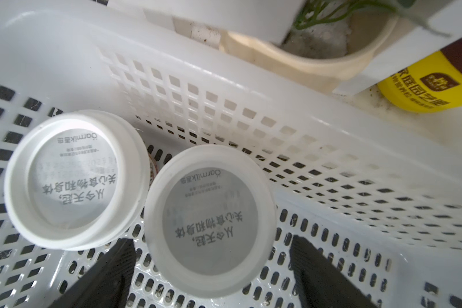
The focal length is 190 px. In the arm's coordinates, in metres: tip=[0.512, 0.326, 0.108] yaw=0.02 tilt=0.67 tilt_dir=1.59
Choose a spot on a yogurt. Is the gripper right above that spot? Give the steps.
Yogurt: pixel (210, 201)
Where the gripper would land: (214, 243)
Offset right in the image ≈ -0.002 m
Offset up in the image ≈ 0.019 m
Image right, in the arm's axes = (cos(yaw), sin(yaw)) = (cos(0.02), sin(0.02)) = (1.000, 0.020)
Image up, in the arm's axes = (-sin(yaw), cos(yaw)) = (-0.020, 1.000)
Move = offset right × image right + offset up × image up = -0.002 × (1.000, 0.020) + 0.019 × (-0.020, 1.000) = (-0.002, 0.019) m
Goal = tip + move = (0.512, 0.326) + (-0.002, 0.019) = (0.510, 0.345) m
Distance to move = √((-0.002)² + 0.019²) = 0.019 m
Lined up (within 0.02 m)? 0.019 < 0.02, so yes
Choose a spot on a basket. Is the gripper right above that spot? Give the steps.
Basket: pixel (79, 29)
Where the gripper would land: (214, 243)
Offset right in the image ≈ -0.068 m
Offset up in the image ≈ 0.097 m
Image right, in the arm's axes = (cos(yaw), sin(yaw)) = (cos(0.02), sin(0.02)) = (1.000, 0.020)
Image up, in the arm's axes = (-sin(yaw), cos(yaw)) = (-0.020, 1.000)
Move = offset right × image right + offset up × image up = -0.068 × (1.000, 0.020) + 0.097 × (-0.020, 1.000) = (-0.070, 0.096) m
Goal = tip + move = (0.512, 0.326) + (-0.070, 0.096) = (0.442, 0.422) m
Distance to move = √((-0.070)² + 0.096²) = 0.119 m
Lined up (within 0.02 m)? 0.119 ≥ 0.02, so no
